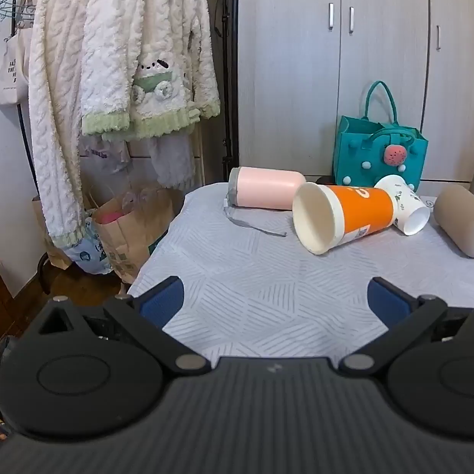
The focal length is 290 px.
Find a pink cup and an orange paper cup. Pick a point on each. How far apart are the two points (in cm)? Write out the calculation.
Pink cup: pixel (253, 187), depth ~ 43.4 cm
Orange paper cup: pixel (329, 216), depth ~ 33.6 cm
Difference in the image plane ~ 10.7 cm
Depth difference = 43.4 - 33.6 = 9.8 cm
Total distance = sqrt(difference in the image plane**2 + depth difference**2) = sqrt(10.7**2 + 9.8**2) = 14.5 cm
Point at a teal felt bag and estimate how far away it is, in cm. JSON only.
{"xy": [370, 151], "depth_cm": 84.4}
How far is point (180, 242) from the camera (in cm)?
37.1
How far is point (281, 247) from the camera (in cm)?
37.1
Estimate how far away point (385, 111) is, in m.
0.96
